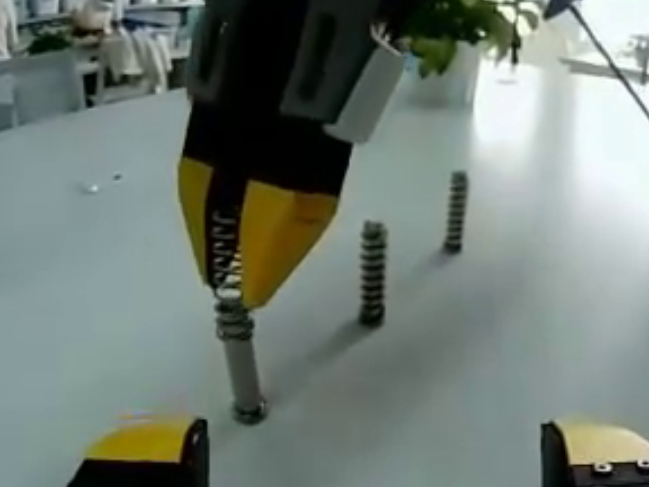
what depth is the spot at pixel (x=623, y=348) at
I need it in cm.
~22 cm
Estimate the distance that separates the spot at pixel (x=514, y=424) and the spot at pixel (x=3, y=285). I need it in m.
~0.34 m
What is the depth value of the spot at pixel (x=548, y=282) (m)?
~0.29 m
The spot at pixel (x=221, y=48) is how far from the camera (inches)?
~6 in
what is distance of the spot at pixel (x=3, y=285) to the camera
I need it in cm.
~29 cm
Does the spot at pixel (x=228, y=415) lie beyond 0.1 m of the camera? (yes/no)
yes
